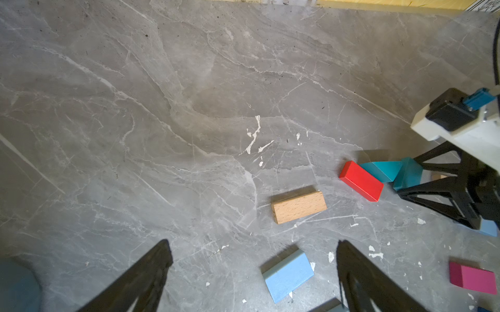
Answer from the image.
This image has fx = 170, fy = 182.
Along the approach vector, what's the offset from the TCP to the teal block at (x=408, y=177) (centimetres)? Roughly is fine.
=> 15 centimetres
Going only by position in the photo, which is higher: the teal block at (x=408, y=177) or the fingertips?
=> the teal block at (x=408, y=177)
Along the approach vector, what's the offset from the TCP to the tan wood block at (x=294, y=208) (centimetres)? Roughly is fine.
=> 12 centimetres
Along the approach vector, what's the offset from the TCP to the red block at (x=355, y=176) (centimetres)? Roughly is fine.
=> 16 centimetres
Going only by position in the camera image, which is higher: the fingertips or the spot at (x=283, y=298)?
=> the fingertips
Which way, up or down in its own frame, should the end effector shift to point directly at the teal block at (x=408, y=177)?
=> down
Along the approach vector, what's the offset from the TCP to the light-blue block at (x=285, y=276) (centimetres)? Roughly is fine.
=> 7 centimetres
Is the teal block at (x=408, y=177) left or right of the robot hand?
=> right
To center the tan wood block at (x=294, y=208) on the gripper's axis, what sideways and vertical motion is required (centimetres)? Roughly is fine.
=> right: 6 centimetres and down: 8 centimetres
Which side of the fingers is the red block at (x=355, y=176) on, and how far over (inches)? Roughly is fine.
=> right: 6 inches
